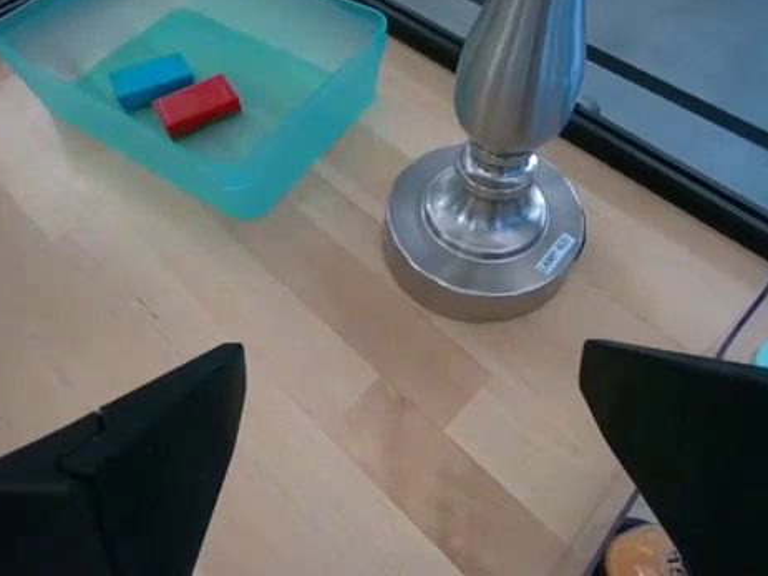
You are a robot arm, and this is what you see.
In standard image coordinates, is the x value of the blue block at pixel (156, 77) greater than half the image width?
Answer: no
To get the blue block at pixel (156, 77) more centred, should the arm rotate the camera a bit right?
Answer: no
